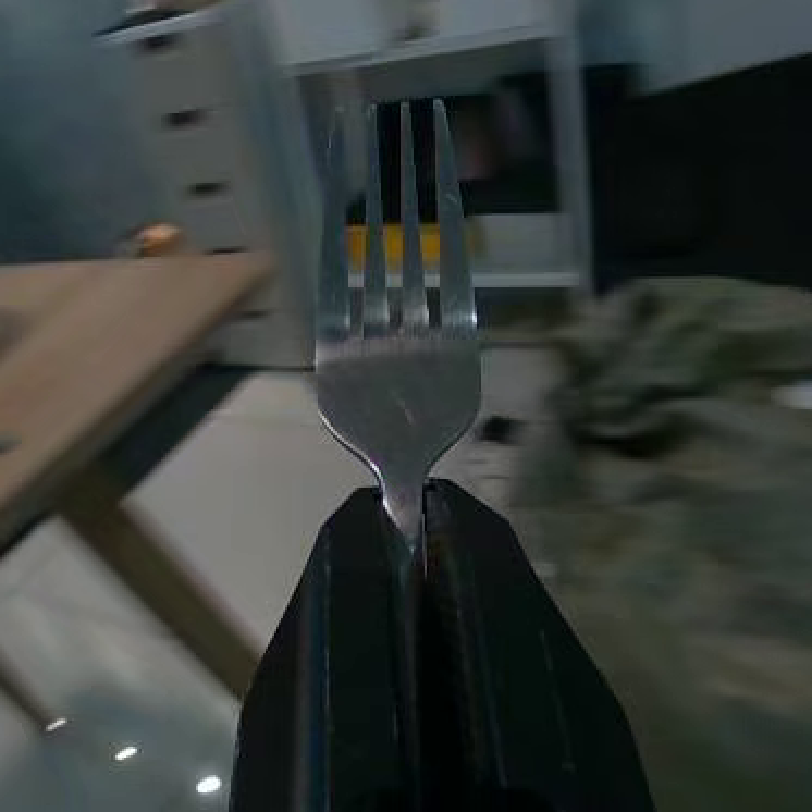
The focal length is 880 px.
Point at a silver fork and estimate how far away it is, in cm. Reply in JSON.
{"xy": [395, 377], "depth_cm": 12.2}
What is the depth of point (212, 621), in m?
0.684
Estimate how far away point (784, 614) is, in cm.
57.9
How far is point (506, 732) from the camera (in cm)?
6.7
